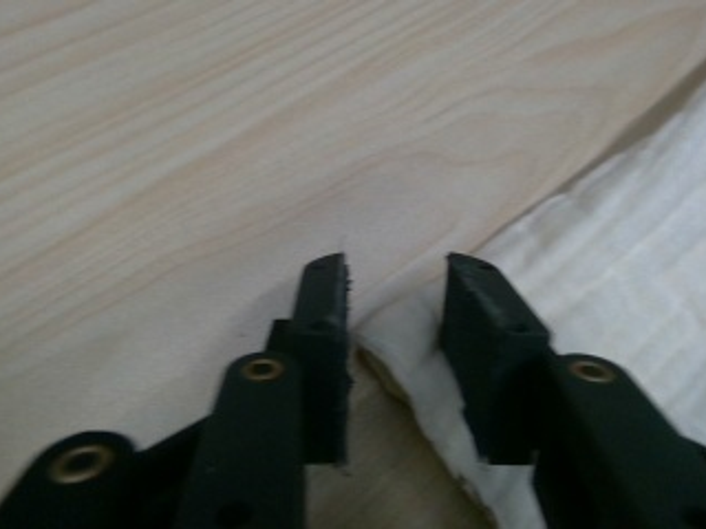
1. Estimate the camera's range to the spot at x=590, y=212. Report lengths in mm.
130 millimetres.
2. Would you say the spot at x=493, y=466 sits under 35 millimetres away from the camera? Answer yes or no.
No.
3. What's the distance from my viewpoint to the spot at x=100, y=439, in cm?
6 centimetres.
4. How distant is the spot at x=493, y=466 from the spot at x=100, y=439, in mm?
64 millimetres.
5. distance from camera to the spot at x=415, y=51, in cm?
15 centimetres.
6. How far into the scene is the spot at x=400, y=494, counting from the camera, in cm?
10 centimetres.
